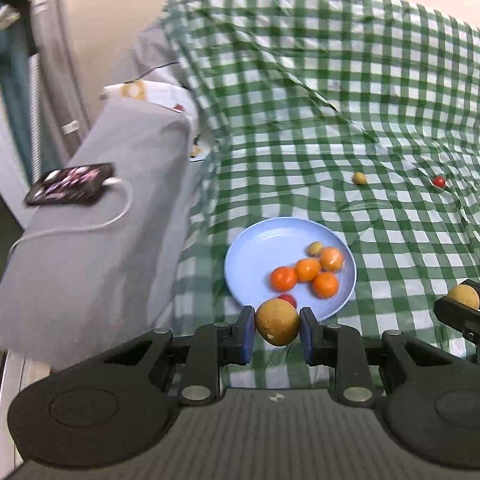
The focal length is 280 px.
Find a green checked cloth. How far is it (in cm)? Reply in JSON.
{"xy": [309, 94], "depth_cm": 61.8}
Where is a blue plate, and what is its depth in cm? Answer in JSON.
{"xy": [270, 244], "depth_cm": 45.4}
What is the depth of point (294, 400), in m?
0.058
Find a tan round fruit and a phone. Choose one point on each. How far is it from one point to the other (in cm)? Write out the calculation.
Tan round fruit: pixel (277, 317), depth ≈ 13.2 cm
Phone: pixel (79, 184), depth ≈ 29.5 cm
Gap in the image plane ≈ 29.4 cm
Depth gap = 29.5 - 13.2 = 16.3 cm
Straight-line distance = sqrt(gap in the image plane^2 + depth gap^2) = sqrt(29.4^2 + 16.3^2) = 33.6 cm
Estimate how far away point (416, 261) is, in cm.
44.7
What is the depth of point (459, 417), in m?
0.043
